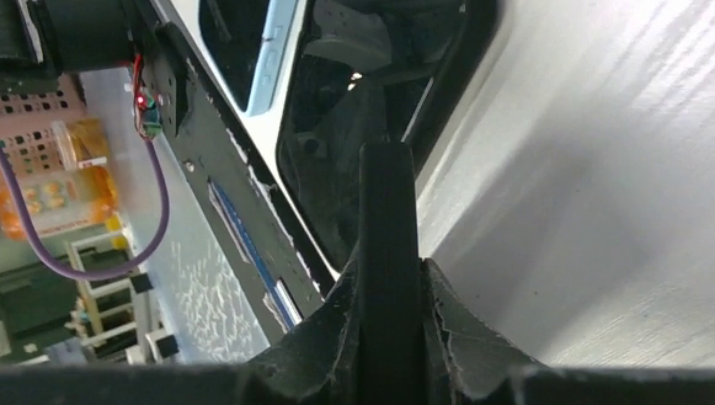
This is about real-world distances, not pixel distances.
Measured point to point, the point at [499, 358] and the point at [19, 21] are 42 centimetres apart.
Between the point at [464, 273] and the point at [316, 268], the one that lies farther from the camera is the point at [316, 268].
The camera is separated from the point at [634, 32] by 11 centimetres.
In the real scene, the point at [367, 255] and the point at [464, 273] are separated by 8 centimetres, point to point.
The distance from the camera to the point at [367, 255] is 11 centimetres.
Of the point at [499, 358] and the point at [315, 280], the one nearer the lens is the point at [499, 358].
The distance from the camera to the point at [19, 21] is 38 centimetres.
